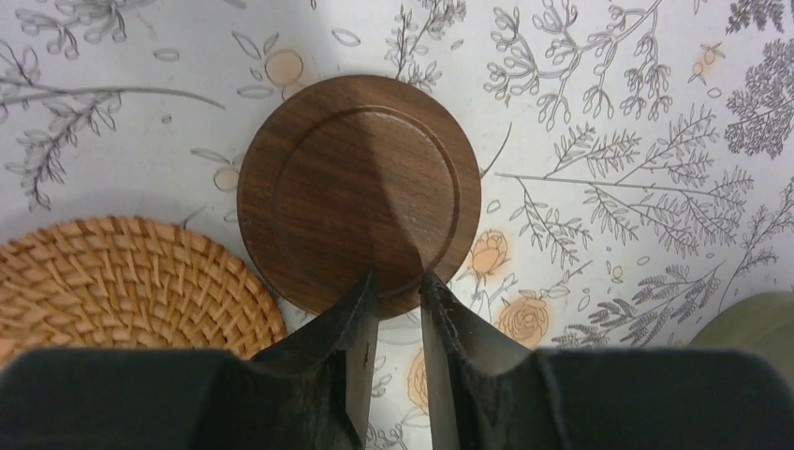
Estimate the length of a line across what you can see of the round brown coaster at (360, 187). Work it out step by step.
Real span ≈ 8.6 cm
Edges: (238, 189), (479, 202)
Span in the image = √((479 - 238)² + (202 - 189)²) = 241 px
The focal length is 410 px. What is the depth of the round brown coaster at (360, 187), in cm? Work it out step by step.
Distance from the camera = focal length · real span / span in the image = 410 · 8.6 / 241 = 14.6 cm
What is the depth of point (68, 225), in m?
0.122
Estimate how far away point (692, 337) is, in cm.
22.2
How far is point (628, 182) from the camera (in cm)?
19.0
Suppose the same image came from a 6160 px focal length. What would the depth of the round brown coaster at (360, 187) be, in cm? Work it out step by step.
Distance from the camera = focal length · real span / span in the image = 6160 · 8.6 / 241 = 219.8 cm
